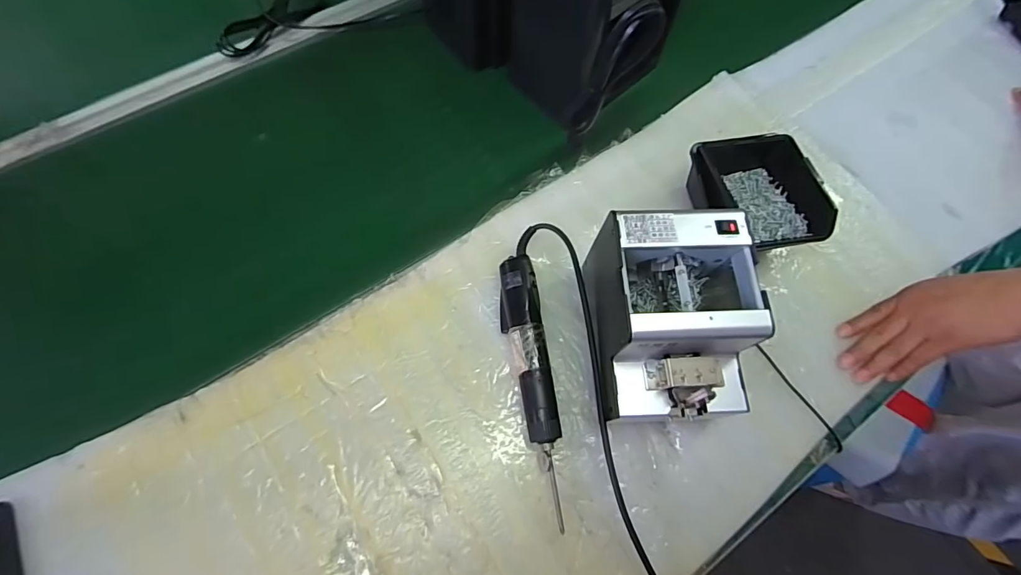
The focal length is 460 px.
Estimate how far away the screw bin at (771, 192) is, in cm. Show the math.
Opposite edges: (688, 194), (829, 195)
Real span across the line of sight ≈ 17.0 cm
Span in the image = √((829 - 688)² + (195 - 194)²) = 141 px
Depth = focal length · real span / span in the image = 460 · 17.0 / 141 = 55.5 cm
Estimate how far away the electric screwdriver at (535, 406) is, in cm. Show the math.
Opposite edges: (513, 256), (559, 531)
Real span across the line of sight ≈ 29.1 cm
Span in the image = √((559 - 513)² + (531 - 256)²) = 279 px
Depth = focal length · real span / span in the image = 460 · 29.1 / 279 = 48.0 cm
